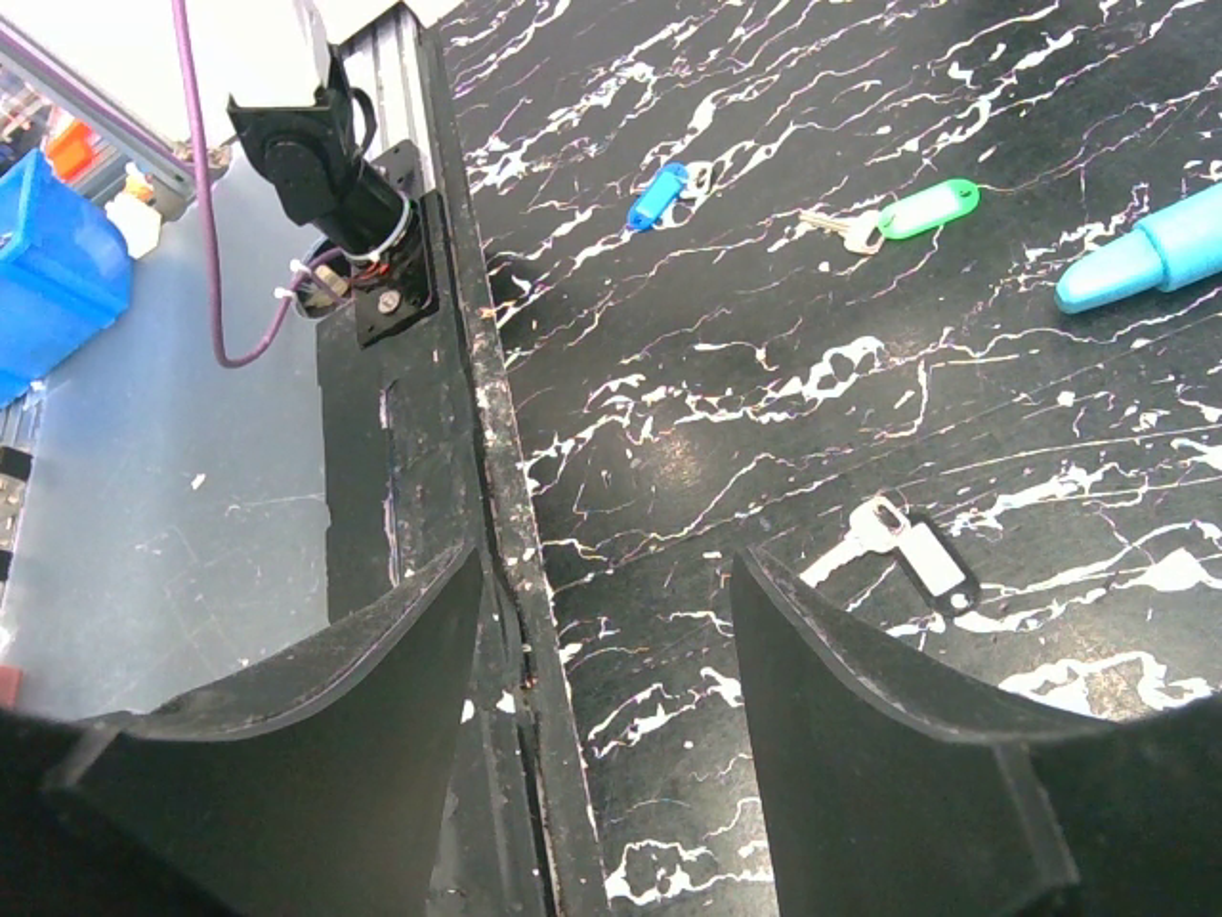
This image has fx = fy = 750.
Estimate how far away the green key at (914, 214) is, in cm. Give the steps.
Real span ≈ 4.9 cm
Edges: (879, 230), (975, 189)
Span in pixels = √((975 − 879)² + (230 − 189)²) = 104 px
Depth = focal length × real span / span in pixels = 750 × 4.9 / 104 = 35.3 cm
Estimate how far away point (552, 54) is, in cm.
58.7
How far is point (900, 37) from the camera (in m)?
0.43
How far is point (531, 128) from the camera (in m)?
0.56
